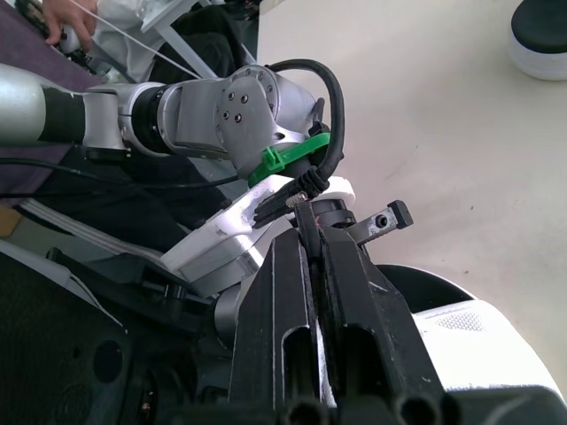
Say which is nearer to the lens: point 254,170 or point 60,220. point 254,170
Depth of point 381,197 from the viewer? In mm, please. 254 mm
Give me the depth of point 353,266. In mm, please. 73 mm
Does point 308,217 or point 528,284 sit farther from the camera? point 528,284
